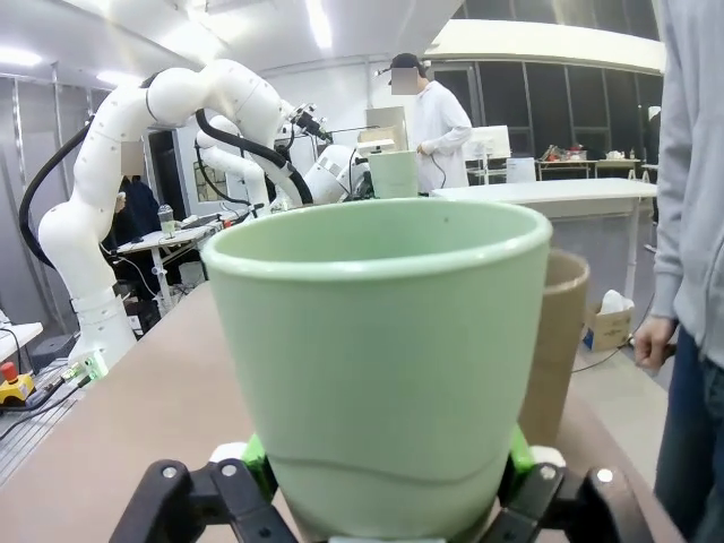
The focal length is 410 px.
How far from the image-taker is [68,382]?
685 mm

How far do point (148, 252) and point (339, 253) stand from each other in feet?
9.319

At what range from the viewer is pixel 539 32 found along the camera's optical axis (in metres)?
5.023

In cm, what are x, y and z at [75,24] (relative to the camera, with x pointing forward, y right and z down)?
(222.0, -234.7, -215.6)

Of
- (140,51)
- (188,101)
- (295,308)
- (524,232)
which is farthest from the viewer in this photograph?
(140,51)

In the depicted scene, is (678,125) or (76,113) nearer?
(678,125)

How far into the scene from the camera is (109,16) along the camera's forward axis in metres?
2.267

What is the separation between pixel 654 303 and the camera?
1.710 feet

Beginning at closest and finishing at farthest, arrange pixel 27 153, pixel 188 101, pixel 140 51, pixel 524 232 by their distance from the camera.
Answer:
pixel 524 232 → pixel 188 101 → pixel 27 153 → pixel 140 51

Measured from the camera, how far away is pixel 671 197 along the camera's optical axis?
1.545 ft

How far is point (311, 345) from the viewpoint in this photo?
0.205ft

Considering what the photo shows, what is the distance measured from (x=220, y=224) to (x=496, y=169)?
3.897 metres

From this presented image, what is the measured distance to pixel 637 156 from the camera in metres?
5.708

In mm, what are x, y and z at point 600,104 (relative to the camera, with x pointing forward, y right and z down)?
(5503, 4076, -3052)

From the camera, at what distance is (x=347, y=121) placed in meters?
5.736

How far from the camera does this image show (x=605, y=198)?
5.113 feet

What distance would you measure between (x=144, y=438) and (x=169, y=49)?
4.527 meters

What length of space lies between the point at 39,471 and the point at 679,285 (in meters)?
0.875

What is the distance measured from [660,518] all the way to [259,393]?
0.290 meters

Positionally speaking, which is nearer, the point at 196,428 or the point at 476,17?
the point at 196,428

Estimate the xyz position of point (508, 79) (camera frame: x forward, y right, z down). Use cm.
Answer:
(547.6, 234.2, -322.0)

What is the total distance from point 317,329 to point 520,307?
0.117 feet

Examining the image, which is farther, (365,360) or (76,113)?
(76,113)
